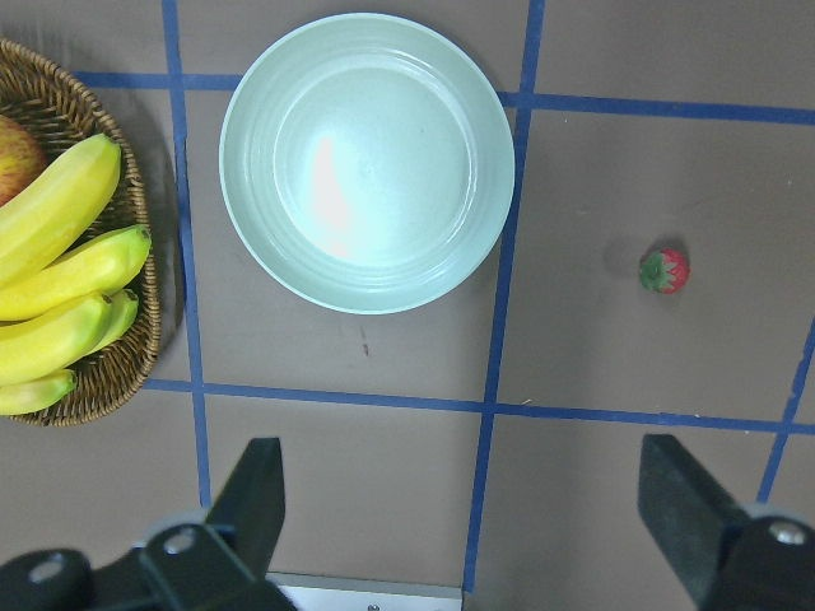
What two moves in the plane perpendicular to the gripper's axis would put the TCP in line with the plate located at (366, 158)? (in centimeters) The alignment correction needed for the plate located at (366, 158) in the gripper's own frame is 5.3 centimeters left and 8.4 centimeters up.
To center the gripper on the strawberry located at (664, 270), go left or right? With the gripper as reference, the strawberry located at (664, 270) sits to the right.
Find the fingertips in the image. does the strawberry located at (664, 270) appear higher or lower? The strawberry located at (664, 270) is higher in the image.
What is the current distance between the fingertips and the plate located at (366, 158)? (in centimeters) The distance separating the plate located at (366, 158) from the fingertips is 29.0 centimeters.
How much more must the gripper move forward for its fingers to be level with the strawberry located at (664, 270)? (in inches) Counting only the direction the gripper points, the strawberry located at (664, 270) is ahead of the jaw tips by 10.2 inches.
